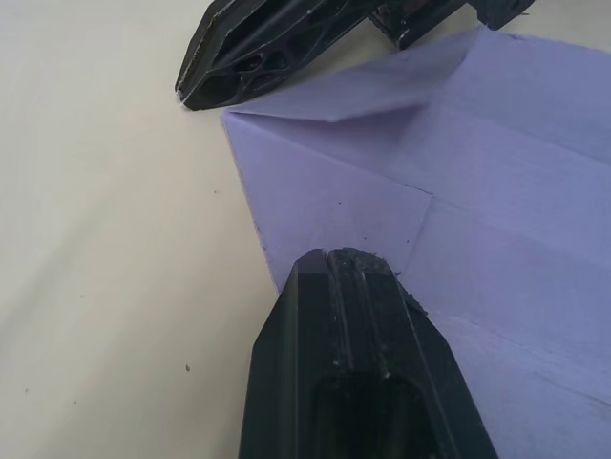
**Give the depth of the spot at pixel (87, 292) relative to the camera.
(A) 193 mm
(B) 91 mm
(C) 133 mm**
(B)

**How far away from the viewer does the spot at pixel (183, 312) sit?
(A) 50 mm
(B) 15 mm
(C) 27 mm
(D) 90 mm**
(D)

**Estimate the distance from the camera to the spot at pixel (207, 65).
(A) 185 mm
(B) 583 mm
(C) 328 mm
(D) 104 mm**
(D)

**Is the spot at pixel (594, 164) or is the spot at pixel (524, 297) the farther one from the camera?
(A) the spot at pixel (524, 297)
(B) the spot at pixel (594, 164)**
(B)

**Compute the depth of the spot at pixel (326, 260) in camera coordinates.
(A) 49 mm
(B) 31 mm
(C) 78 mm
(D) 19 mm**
(C)

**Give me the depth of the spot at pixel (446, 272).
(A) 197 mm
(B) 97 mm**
(B)

